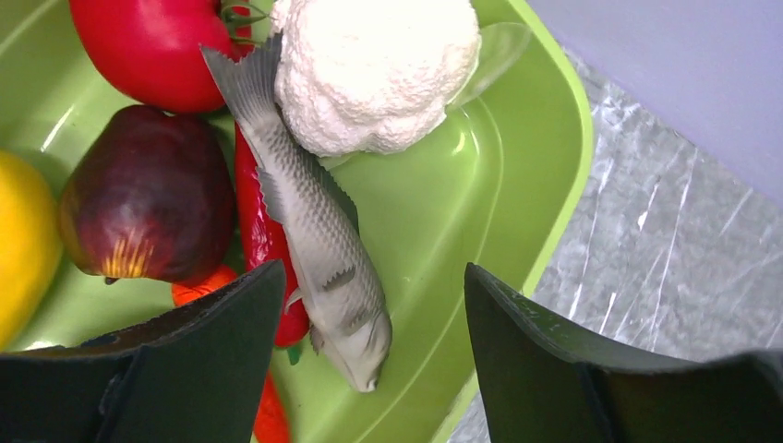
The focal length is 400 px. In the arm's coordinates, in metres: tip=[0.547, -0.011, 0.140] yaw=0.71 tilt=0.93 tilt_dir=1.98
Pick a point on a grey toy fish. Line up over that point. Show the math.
Grey toy fish: pixel (323, 249)
Where the gripper would land: (338, 256)
Error right in the picture ≈ -0.008 m
Error up in the picture ≈ 0.003 m
Picture right, in the arm's axes = (cos(yaw), sin(yaw)) = (cos(0.71), sin(0.71)) = (0.758, 0.652)
Picture up, in the arm's axes = (-sin(yaw), cos(yaw)) = (-0.652, 0.758)
Move = error right × picture right + error up × picture up = -0.008 × (0.758, 0.652) + 0.003 × (-0.652, 0.758) = (-0.008, -0.003) m
Target = tip + move = (0.547, -0.011) + (-0.008, -0.003) = (0.539, -0.014) m
Length of the move = √((-0.008)² + (-0.003)²) = 0.009 m
Lined up before the move (within 0.02 m)? 0.009 < 0.02, so yes
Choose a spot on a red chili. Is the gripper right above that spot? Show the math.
Red chili: pixel (258, 239)
Where the gripper would land: (338, 256)
Error right in the picture ≈ -0.038 m
Error up in the picture ≈ 0.008 m
Picture right, in the arm's axes = (cos(yaw), sin(yaw)) = (cos(0.71), sin(0.71)) = (0.758, 0.652)
Picture up, in the arm's axes = (-sin(yaw), cos(yaw)) = (-0.652, 0.758)
Move = error right × picture right + error up × picture up = -0.038 × (0.758, 0.652) + 0.008 × (-0.652, 0.758) = (-0.034, -0.019) m
Target = tip + move = (0.547, -0.011) + (-0.034, -0.019) = (0.513, -0.030) m
Length of the move = √((-0.034)² + (-0.019)²) = 0.039 m
Lined up (within 0.02 m)? 0.039 ≥ 0.02, so no
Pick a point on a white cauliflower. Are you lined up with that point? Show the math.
White cauliflower: pixel (374, 69)
Where the gripper would land: (338, 256)
Error right in the picture ≈ 0.011 m
Error up in the picture ≈ 0.088 m
Picture right, in the arm's axes = (cos(yaw), sin(yaw)) = (cos(0.71), sin(0.71)) = (0.758, 0.652)
Picture up, in the arm's axes = (-sin(yaw), cos(yaw)) = (-0.652, 0.758)
Move = error right × picture right + error up × picture up = 0.011 × (0.758, 0.652) + 0.088 × (-0.652, 0.758) = (-0.049, 0.074) m
Target = tip + move = (0.547, -0.011) + (-0.049, 0.074) = (0.498, 0.063) m
Length of the move = √((-0.049)² + 0.074²) = 0.089 m
Lined up (within 0.02 m)? 0.089 ≥ 0.02, so no
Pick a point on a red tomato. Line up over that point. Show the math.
Red tomato: pixel (148, 45)
Where the gripper would land: (338, 256)
Error right in the picture ≈ -0.083 m
Error up in the picture ≈ 0.088 m
Picture right, in the arm's axes = (cos(yaw), sin(yaw)) = (cos(0.71), sin(0.71)) = (0.758, 0.652)
Picture up, in the arm's axes = (-sin(yaw), cos(yaw)) = (-0.652, 0.758)
Move = error right × picture right + error up × picture up = -0.083 × (0.758, 0.652) + 0.088 × (-0.652, 0.758) = (-0.120, 0.013) m
Target = tip + move = (0.547, -0.011) + (-0.120, 0.013) = (0.427, 0.002) m
Length of the move = √((-0.120)² + 0.013²) = 0.121 m
Lined up before the move (within 0.02 m)? 0.121 ≥ 0.02, so no
